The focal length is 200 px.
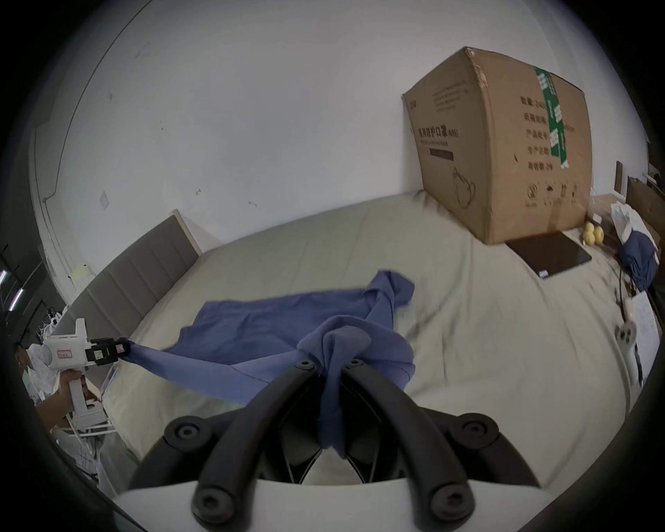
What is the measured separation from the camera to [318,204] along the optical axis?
1018mm

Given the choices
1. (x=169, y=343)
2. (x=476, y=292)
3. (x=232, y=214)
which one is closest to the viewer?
(x=476, y=292)

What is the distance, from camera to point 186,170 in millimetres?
909

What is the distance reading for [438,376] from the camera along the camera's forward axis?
23.1cm

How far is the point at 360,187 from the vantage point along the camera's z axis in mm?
948

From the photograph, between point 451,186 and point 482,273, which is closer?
point 482,273

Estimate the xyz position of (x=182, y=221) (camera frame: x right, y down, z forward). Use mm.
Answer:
(-1057, -316, 1106)

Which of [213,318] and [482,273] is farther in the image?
[213,318]

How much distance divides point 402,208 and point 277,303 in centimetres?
60.4

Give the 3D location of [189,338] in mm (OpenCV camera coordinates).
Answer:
(-400, 201, 435)

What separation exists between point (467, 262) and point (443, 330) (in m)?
0.206

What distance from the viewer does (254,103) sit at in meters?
0.709

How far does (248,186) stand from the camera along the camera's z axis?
977 mm

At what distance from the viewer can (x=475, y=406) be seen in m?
0.172

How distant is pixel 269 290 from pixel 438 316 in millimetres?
439

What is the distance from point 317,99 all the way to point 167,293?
1282 millimetres

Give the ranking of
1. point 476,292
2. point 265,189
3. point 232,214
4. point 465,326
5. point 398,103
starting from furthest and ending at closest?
point 232,214 > point 265,189 > point 398,103 > point 476,292 > point 465,326

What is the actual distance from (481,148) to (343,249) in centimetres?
48.2

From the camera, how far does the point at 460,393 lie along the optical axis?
19.7 cm

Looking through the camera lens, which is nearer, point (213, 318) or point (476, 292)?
point (476, 292)

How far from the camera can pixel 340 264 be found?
545mm

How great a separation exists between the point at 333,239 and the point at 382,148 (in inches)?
21.71

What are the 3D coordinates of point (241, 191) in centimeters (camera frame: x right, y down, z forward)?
(-51.8, -43.1, 99.4)
